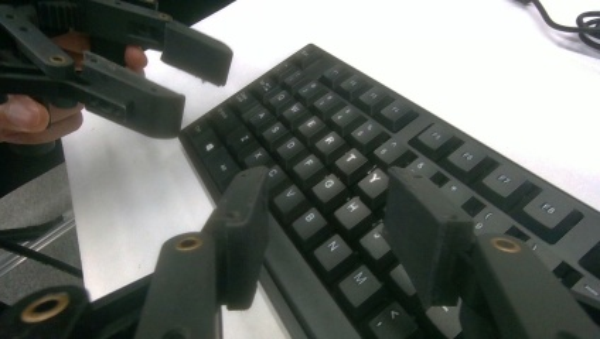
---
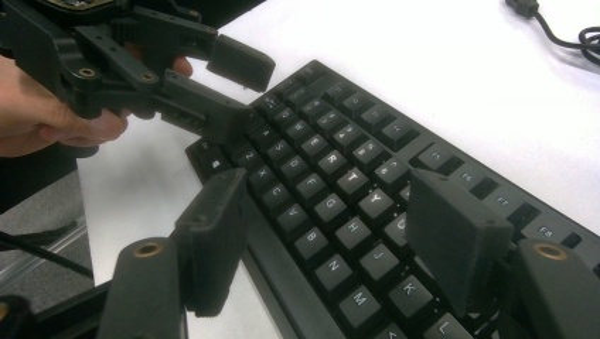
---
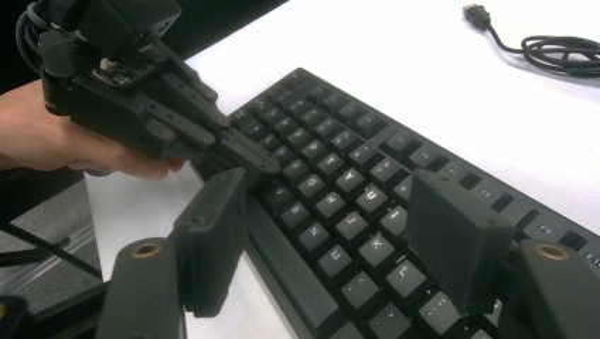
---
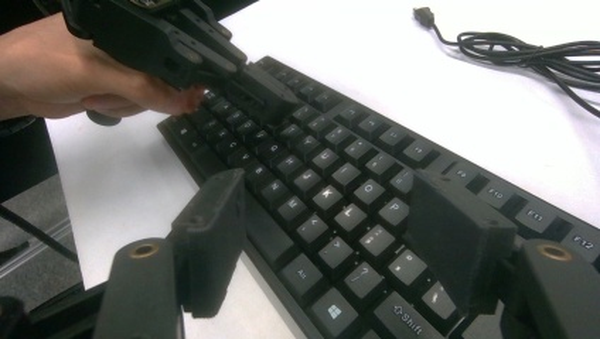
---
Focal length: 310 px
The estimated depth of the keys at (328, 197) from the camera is 176 mm.
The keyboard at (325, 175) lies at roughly 191 mm from the camera.
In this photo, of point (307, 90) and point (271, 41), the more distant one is point (271, 41).
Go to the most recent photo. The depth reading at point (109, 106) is 211 mm.
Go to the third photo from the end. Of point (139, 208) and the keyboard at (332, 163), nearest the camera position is the keyboard at (332, 163).
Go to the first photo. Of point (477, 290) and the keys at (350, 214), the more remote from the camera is the keys at (350, 214).
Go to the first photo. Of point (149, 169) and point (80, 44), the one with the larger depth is point (149, 169).
